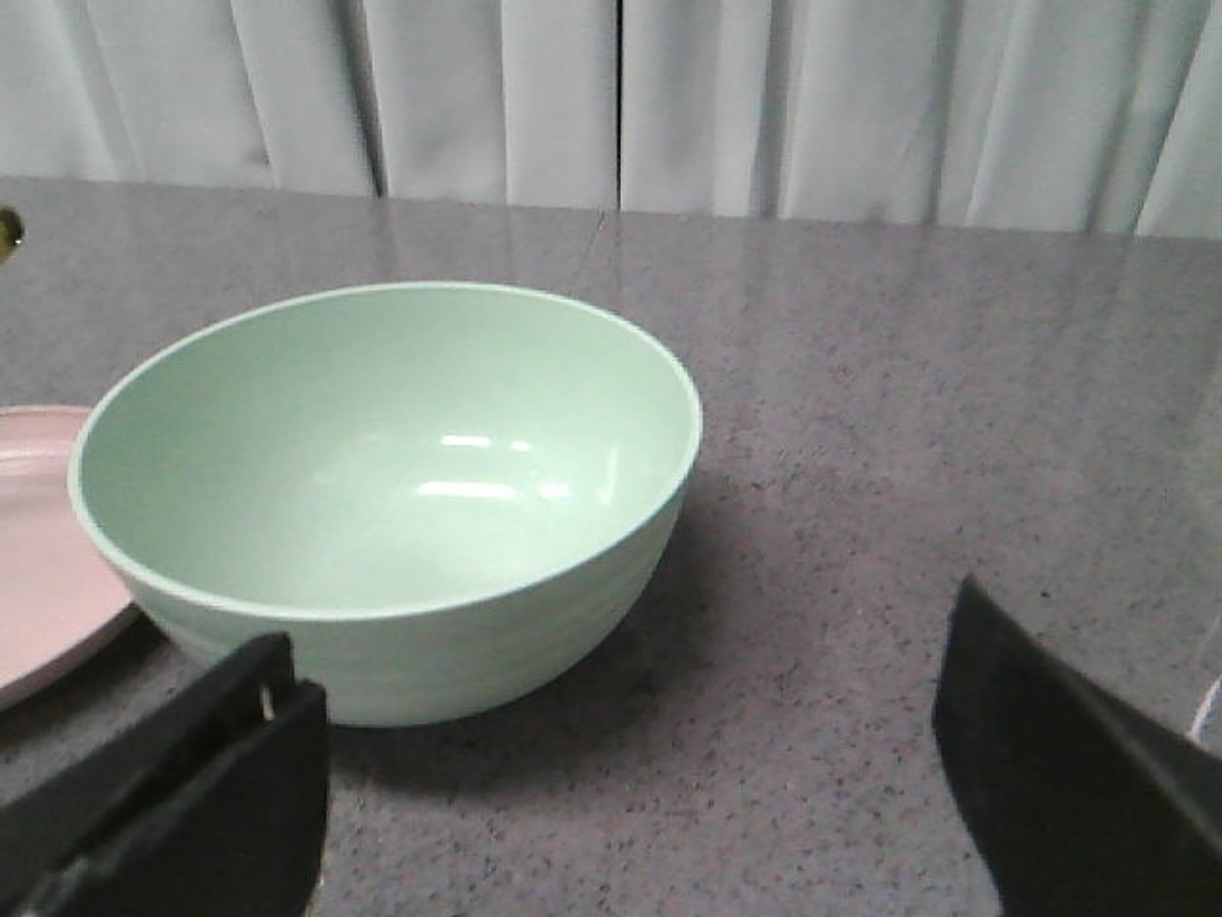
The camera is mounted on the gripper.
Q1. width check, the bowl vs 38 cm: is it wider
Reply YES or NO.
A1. NO.

